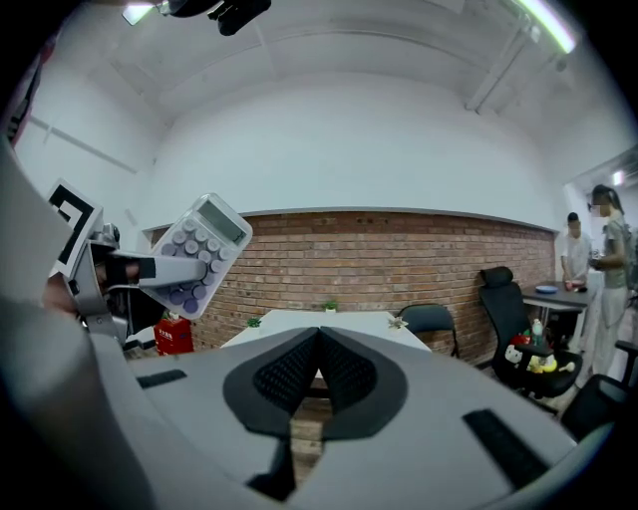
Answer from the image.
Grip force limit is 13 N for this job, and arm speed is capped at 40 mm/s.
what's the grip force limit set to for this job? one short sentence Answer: The grip force limit is 13 N.
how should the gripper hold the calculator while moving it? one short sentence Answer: Grip it gently by the side edges, keeping off the buttons and screen.
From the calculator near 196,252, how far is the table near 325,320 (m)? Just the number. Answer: 0.803
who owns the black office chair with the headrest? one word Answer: Unknown
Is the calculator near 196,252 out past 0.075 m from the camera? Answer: Yes.
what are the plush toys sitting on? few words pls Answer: On a black office chair
